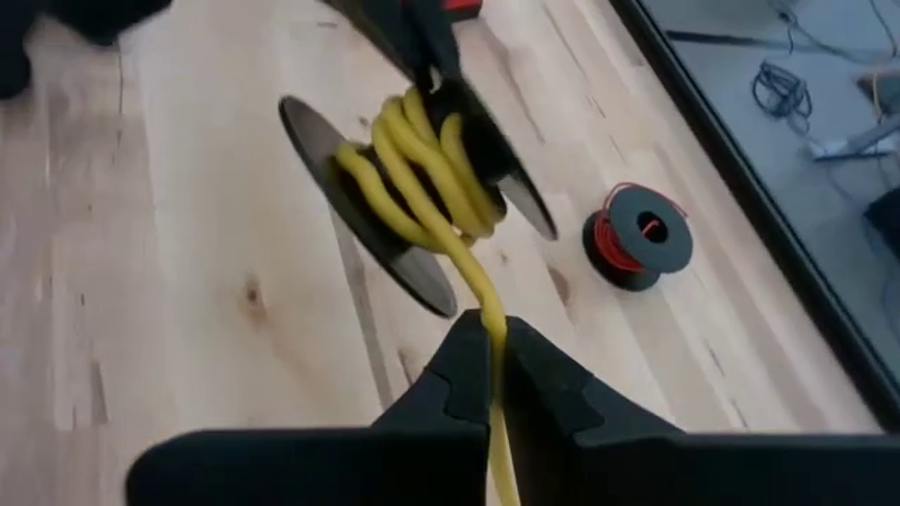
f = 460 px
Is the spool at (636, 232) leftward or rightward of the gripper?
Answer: right
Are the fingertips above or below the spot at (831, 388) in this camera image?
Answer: above
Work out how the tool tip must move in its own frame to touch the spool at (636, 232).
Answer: right 108 mm, then down 33 mm, then forward 186 mm
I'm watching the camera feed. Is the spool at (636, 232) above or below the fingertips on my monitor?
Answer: above
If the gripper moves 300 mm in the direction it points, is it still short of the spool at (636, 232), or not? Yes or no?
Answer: no
